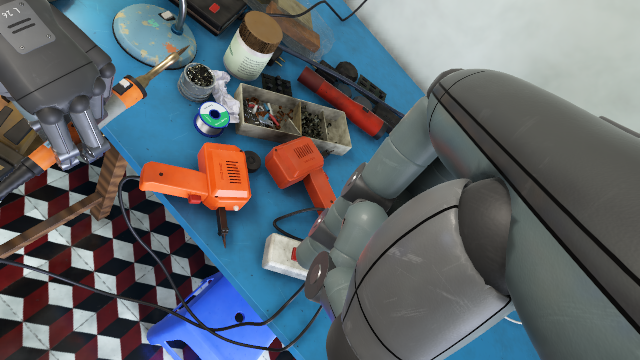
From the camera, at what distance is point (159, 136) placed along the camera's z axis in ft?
2.10

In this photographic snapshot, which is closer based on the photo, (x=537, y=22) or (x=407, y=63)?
(x=537, y=22)

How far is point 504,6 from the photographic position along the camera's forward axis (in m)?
0.96

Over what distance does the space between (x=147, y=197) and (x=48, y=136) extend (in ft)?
3.40

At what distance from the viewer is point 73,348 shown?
1.05 meters

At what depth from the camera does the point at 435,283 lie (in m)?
0.09

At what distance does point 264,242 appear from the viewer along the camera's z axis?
65.5cm

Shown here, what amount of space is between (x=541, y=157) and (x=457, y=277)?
0.03 m

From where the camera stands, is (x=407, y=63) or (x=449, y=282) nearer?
(x=449, y=282)

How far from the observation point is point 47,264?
3.637 ft

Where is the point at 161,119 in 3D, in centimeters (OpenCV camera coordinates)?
(-26.4, -10.1, 65.5)

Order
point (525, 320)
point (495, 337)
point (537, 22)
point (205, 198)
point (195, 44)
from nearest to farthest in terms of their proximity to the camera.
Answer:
1. point (525, 320)
2. point (205, 198)
3. point (195, 44)
4. point (495, 337)
5. point (537, 22)

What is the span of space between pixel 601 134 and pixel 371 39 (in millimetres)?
1145

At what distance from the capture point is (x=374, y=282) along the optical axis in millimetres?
97

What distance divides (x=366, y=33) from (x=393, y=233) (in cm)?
114.5

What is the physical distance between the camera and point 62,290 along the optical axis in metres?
1.10

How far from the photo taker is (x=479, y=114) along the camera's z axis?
0.335ft

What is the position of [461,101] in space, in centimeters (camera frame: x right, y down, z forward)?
(4.0, -2.2, 11.2)

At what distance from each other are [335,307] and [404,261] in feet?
0.15

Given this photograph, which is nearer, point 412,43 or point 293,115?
point 293,115

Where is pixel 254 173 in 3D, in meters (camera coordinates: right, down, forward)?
(-0.118, -0.012, 0.707)

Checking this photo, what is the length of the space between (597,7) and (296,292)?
89.4 cm

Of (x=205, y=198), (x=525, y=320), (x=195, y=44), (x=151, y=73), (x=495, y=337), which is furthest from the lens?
(x=495, y=337)
